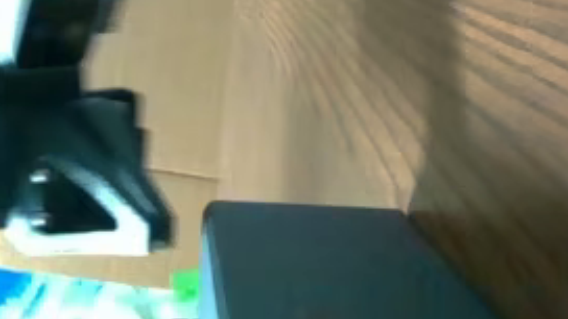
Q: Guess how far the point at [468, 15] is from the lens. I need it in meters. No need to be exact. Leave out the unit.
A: 0.24
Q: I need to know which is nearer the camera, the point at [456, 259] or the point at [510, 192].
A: point at [510, 192]
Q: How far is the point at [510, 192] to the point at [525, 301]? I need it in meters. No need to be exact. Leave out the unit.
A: 0.03
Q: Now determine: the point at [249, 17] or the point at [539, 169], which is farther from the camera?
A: point at [249, 17]
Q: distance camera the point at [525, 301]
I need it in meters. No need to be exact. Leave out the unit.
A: 0.20
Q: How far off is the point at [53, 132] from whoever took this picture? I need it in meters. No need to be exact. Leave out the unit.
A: 0.28
